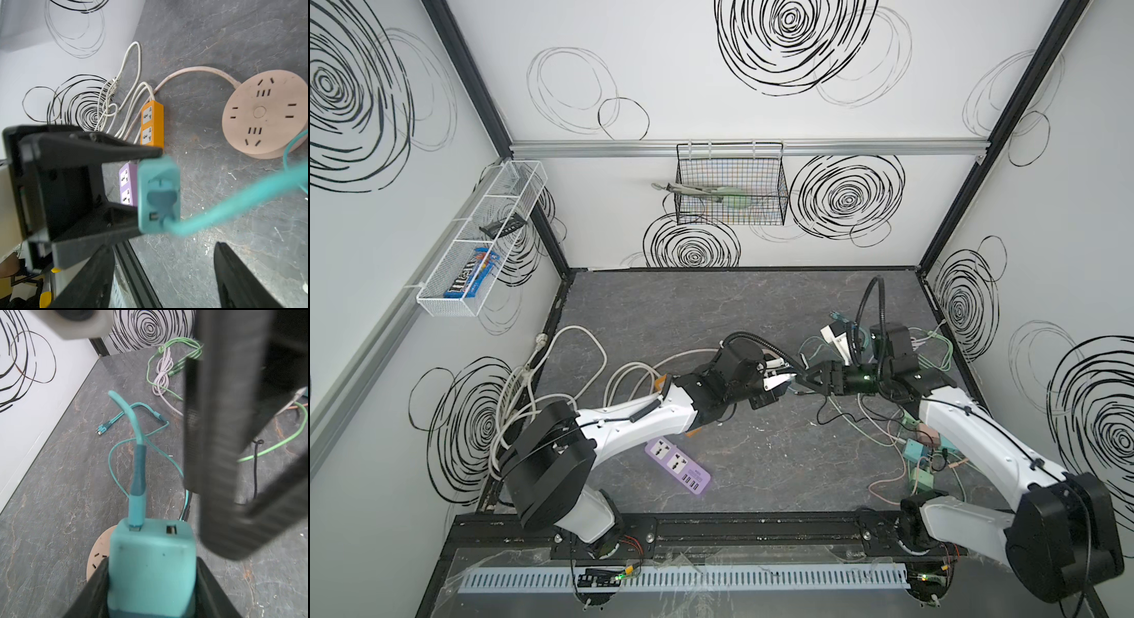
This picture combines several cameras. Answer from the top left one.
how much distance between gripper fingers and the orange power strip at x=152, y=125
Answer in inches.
12.1
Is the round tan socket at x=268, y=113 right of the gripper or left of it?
right
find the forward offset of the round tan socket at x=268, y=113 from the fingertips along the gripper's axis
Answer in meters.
0.139
